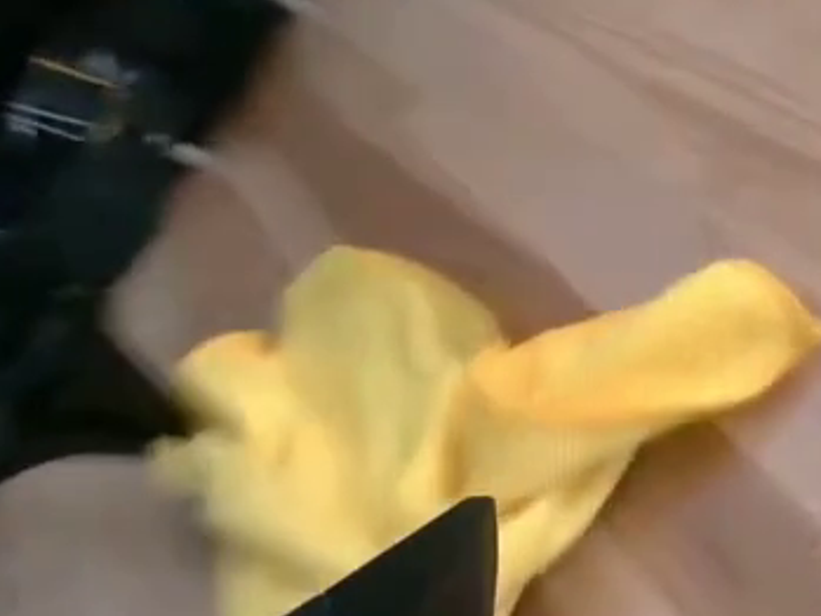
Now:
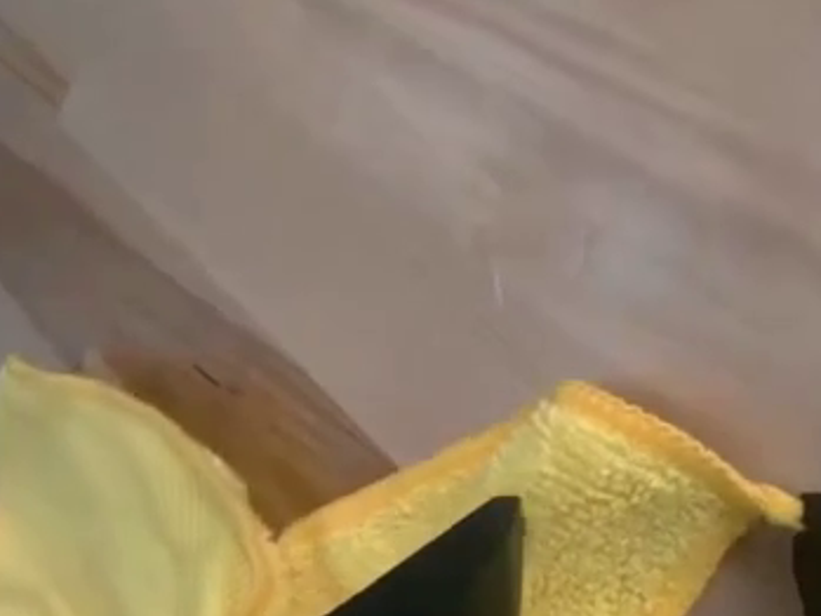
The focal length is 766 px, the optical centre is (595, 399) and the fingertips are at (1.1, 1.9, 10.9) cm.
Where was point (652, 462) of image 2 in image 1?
[760, 299]
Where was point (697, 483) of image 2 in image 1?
[782, 312]
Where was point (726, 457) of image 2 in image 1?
[801, 300]
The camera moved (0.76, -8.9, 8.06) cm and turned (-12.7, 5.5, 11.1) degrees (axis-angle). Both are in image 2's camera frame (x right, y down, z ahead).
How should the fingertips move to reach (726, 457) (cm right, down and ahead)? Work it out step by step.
Match in image 1: (801, 300)
Lens distortion: small
With the camera's turn undone = (801, 300) rotated by (12.7, -5.5, -11.1) degrees = (694, 91)
Parallax in y = 91 - 457 = -366 px
Pixels from centre = 91 - 399 = -308 px
Depth = (focal length * move down - pixels from centre * move ahead) / parallax = (766 * (-8.9) - (-308) * 8.06) / (-366) = (-6817.4 - (-2482.48)) / (-366) = -4334.92 / (-366) = 11.8 cm
Right of the camera = (x - centre x) * depth / focal length = (726 - 595) * 11.8 / 766 = 2.0 cm
Down from the camera = (y - centre y) * depth / focal length = (457 - 399) * 11.8 / 766 = 0.9 cm
From the fingertips = (right, down, depth) - fingertips = (2.0, 0.9, 11.8) - (1.1, 1.9, 10.9) = (0.9, -1.0, 0.9) cm
Between the fingers? maybe
